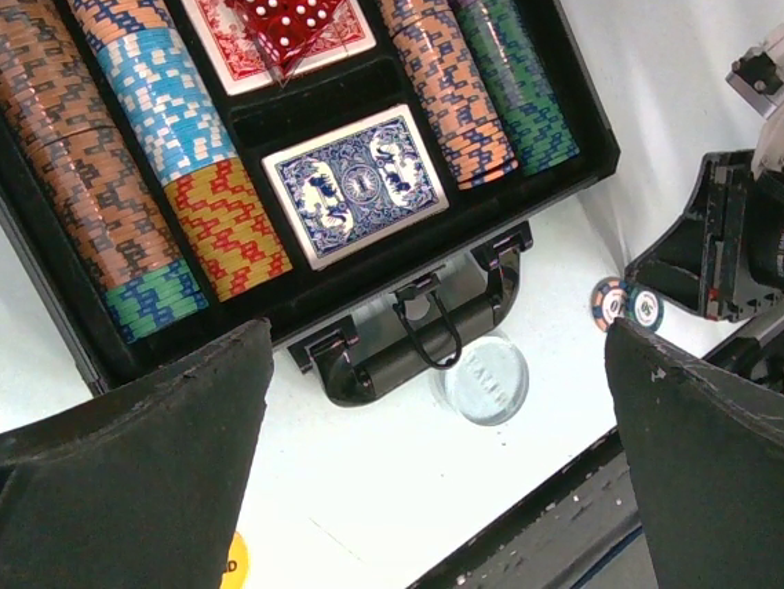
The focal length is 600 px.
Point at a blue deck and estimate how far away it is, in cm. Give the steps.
Pixel: (357, 185)
Opposite edges: (288, 216), (426, 151)
Size in pixels = √((426 - 288)² + (216 - 151)²) = 153 px
Actual size ≈ 8.9 cm
Distance = focal length · actual size / size in pixels = 600 · 8.9 / 153 = 34.9 cm
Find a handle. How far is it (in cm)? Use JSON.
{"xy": [419, 342], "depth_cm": 34.4}
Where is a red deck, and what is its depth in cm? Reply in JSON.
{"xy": [329, 25], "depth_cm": 33.0}
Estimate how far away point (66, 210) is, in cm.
25.9
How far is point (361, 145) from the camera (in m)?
0.331
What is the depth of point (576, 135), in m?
0.380
